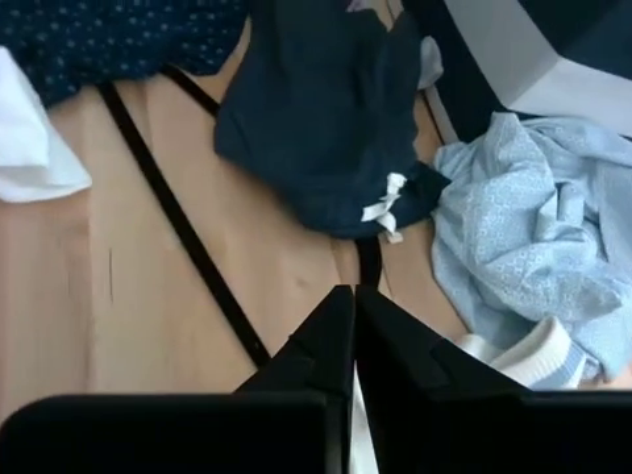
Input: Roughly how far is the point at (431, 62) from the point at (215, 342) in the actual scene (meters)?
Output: 0.368 m
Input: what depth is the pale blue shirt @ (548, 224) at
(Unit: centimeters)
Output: 34.5 cm
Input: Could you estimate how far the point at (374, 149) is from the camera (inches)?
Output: 13.7 in
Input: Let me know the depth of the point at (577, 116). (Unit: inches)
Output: 16.3 in
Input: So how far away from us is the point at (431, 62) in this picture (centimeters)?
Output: 46.3 cm
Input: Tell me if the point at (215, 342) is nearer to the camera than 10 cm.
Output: nope
